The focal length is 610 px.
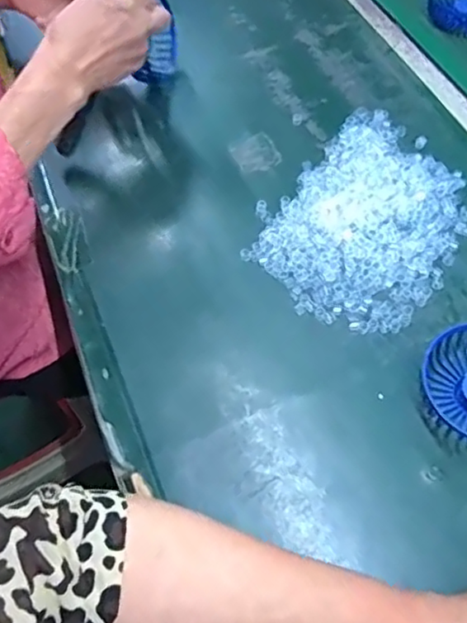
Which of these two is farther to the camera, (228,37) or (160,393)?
(228,37)

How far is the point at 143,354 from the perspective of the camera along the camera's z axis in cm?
50.0

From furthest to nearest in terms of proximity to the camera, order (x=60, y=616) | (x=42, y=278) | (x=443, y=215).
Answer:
(x=42, y=278)
(x=443, y=215)
(x=60, y=616)

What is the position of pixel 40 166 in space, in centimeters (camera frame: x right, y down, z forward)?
(-18.3, -13.8, 57.6)

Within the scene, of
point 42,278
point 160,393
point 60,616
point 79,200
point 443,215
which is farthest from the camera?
point 42,278

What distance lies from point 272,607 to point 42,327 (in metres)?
0.437

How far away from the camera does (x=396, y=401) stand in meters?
0.466

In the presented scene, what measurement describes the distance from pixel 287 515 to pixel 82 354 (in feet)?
0.660

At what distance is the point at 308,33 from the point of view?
67.9cm

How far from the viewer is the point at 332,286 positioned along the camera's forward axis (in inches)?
20.16

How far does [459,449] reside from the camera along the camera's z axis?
448 mm

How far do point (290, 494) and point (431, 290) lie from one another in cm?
20.2

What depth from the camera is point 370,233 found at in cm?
52.6

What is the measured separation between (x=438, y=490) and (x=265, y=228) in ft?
0.827

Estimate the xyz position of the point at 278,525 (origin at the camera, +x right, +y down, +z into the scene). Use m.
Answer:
(0.031, 0.145, 0.430)

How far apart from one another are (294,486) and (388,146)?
1.071ft

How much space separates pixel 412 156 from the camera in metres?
0.570

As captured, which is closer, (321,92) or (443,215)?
(443,215)

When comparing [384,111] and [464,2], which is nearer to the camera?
[384,111]

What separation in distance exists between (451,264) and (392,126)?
0.164 meters

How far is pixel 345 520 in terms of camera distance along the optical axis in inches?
16.74

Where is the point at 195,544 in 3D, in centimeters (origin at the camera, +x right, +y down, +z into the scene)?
(-2.2, 13.4, 36.6)

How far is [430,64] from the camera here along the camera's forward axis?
2.137 feet
